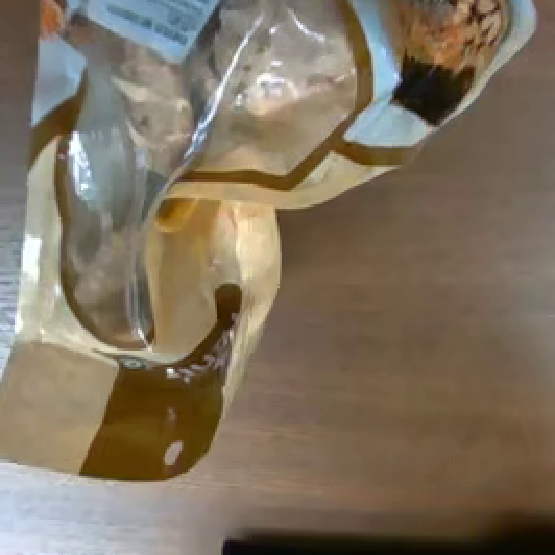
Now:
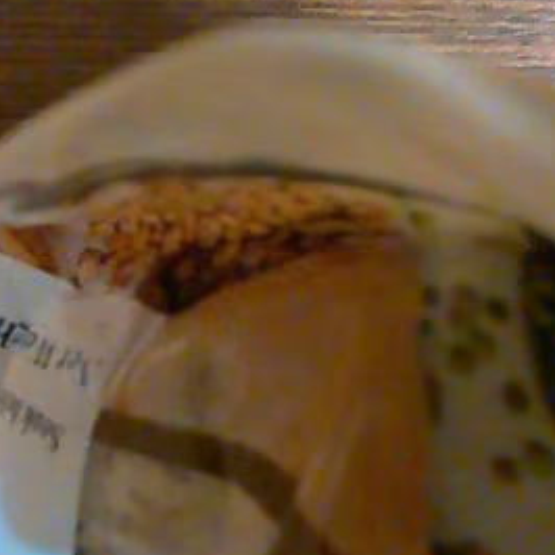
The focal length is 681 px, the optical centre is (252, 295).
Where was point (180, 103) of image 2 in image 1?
out of view
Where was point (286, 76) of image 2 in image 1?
out of view
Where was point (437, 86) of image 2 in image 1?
out of view
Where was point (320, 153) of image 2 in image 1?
out of view
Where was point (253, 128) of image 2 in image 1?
out of view
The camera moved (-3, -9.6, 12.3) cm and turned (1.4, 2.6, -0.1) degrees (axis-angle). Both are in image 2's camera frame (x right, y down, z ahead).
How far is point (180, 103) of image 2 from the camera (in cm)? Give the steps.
Match in image 1: out of view, so can't triangulate
Depth by eye ≈ 7.1 cm
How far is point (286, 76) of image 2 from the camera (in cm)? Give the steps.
Match in image 1: out of view, so can't triangulate
Depth by eye ≈ 7.0 cm
